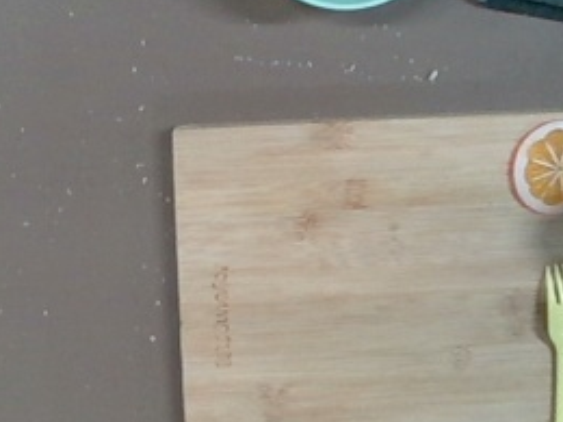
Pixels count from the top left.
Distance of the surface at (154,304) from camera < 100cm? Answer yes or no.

yes

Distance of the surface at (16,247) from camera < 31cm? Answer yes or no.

no

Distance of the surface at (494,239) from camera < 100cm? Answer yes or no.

yes

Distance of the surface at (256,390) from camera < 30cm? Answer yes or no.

no

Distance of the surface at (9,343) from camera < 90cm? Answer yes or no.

yes

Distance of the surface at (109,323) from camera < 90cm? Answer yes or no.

yes

